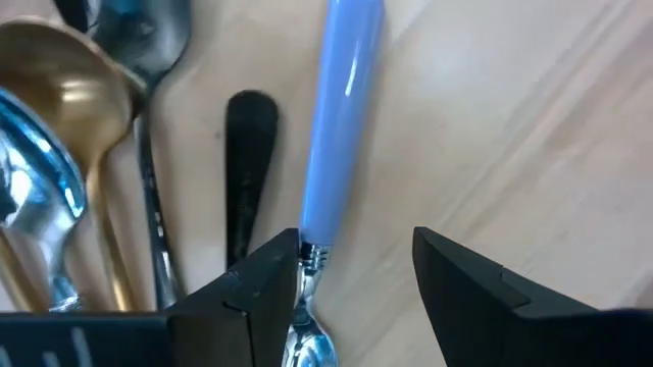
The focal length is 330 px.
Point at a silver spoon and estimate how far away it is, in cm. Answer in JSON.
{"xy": [42, 190], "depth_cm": 10.2}
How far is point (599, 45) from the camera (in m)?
0.113
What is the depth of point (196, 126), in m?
0.109
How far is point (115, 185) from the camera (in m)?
0.109
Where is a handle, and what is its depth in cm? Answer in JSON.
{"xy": [354, 18], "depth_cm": 9.7}
